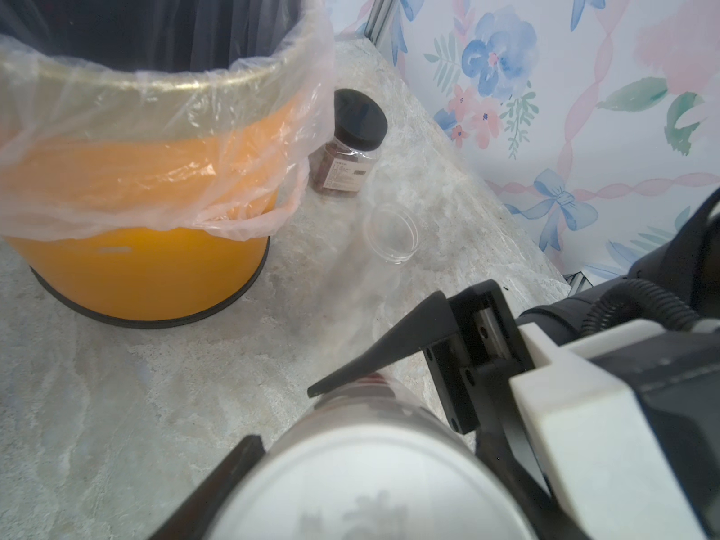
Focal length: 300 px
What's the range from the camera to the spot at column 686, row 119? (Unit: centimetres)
46.1 centimetres
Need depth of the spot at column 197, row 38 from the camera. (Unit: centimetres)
27.4 centimetres
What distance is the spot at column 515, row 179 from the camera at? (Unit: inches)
26.7 inches
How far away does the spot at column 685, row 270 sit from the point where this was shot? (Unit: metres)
0.102 metres
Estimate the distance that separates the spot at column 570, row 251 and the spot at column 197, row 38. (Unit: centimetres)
75.5 centimetres
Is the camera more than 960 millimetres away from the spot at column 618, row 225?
no
